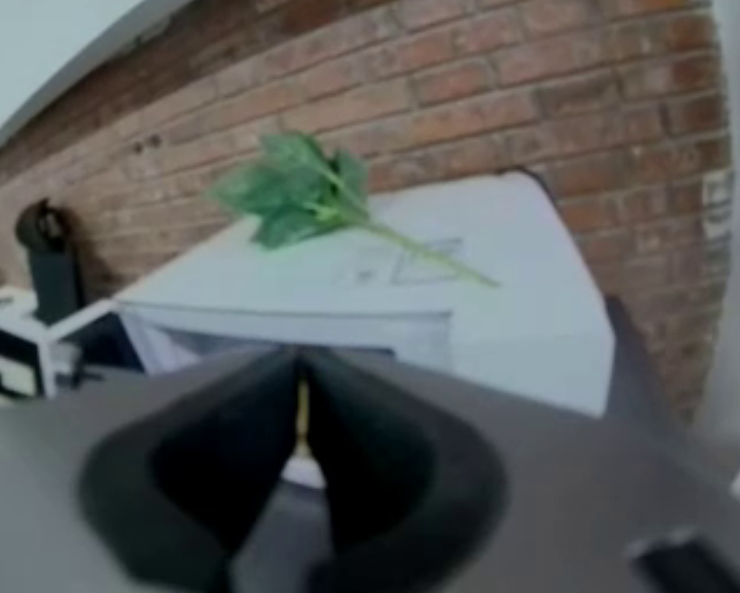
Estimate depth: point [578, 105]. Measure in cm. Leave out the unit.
42.1
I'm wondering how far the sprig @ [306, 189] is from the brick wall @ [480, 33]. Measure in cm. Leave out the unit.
34.6
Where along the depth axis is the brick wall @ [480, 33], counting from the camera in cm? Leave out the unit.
39.6
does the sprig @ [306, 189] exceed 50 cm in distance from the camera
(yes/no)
no
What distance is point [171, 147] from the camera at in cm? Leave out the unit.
63.1
